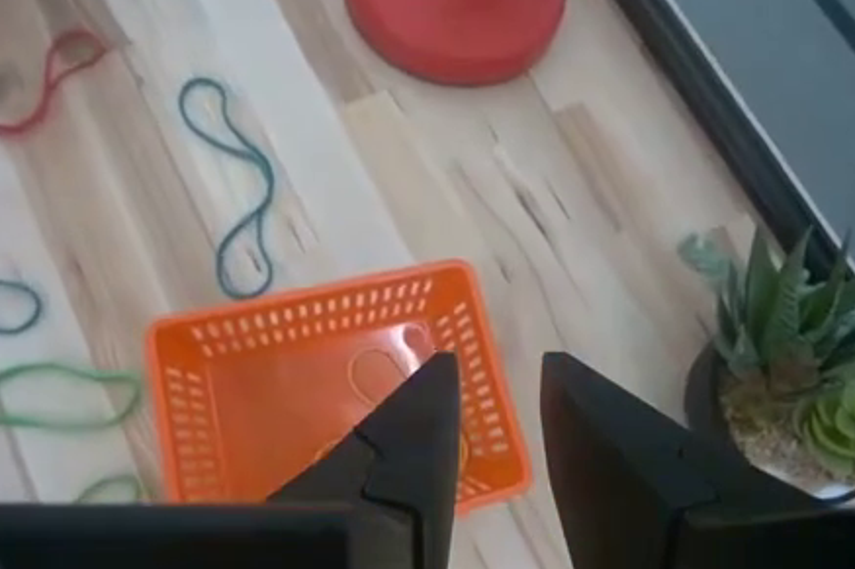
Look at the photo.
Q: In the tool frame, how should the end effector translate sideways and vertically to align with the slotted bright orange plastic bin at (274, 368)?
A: 9.9 centimeters left, 11.1 centimeters down.
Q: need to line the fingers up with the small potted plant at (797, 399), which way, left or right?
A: Right.
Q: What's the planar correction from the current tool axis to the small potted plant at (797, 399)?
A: 15.3 centimeters right, 10.3 centimeters down.
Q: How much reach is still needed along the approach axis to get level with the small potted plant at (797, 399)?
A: About 15.7 centimeters.
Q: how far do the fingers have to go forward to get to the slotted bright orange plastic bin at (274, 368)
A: About 19.9 centimeters.
